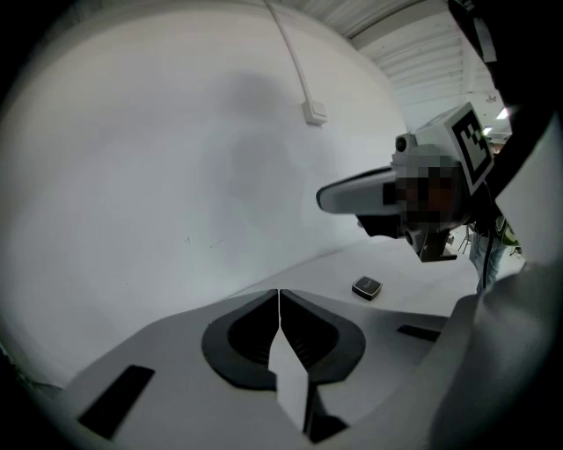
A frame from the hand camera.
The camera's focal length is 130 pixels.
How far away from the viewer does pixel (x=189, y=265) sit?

I'd estimate 33.1 cm.

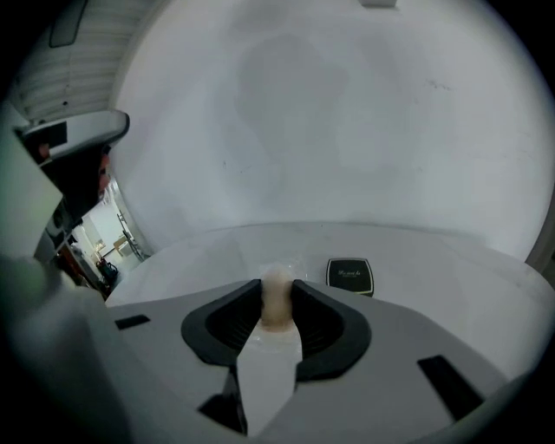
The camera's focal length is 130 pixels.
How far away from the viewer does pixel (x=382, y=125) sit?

I'd estimate 18.7 cm.

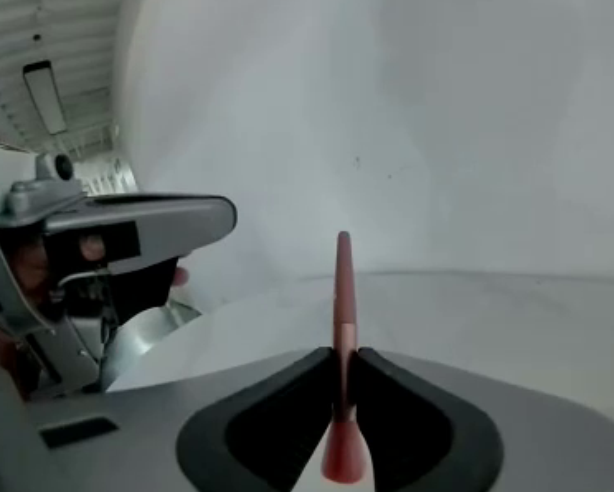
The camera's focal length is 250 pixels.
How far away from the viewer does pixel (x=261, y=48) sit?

I'd estimate 44.3 cm.

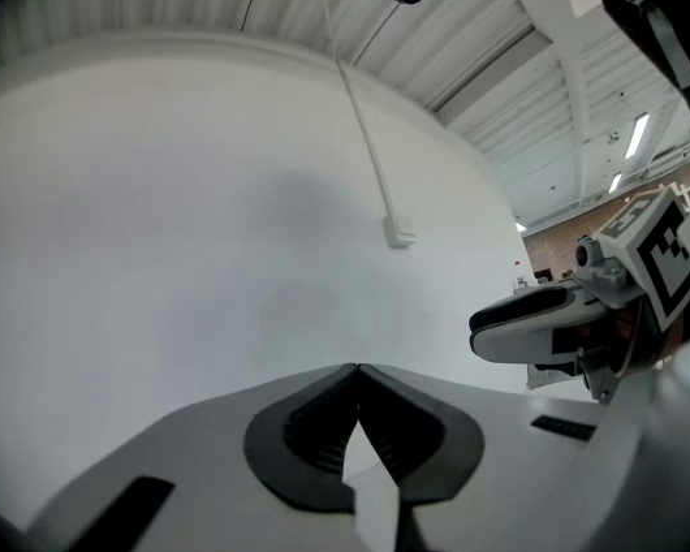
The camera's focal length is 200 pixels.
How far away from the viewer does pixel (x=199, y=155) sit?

I'd estimate 34.3 cm.

